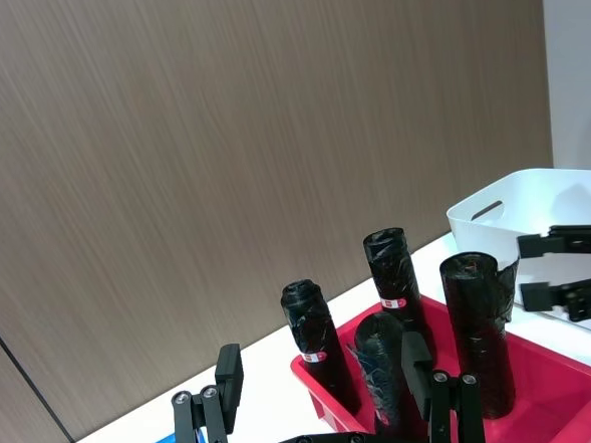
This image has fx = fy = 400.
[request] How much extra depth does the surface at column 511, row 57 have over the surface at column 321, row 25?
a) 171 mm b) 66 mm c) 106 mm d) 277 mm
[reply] a)
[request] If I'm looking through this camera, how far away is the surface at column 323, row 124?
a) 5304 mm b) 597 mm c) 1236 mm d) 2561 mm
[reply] b)
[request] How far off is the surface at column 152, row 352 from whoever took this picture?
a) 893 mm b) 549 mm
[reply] b)
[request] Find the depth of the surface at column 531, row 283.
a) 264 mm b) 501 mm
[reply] a)
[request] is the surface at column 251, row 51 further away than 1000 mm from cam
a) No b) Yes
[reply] a)
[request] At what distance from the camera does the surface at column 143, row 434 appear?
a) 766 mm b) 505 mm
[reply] b)
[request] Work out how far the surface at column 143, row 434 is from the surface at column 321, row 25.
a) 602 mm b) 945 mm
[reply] a)
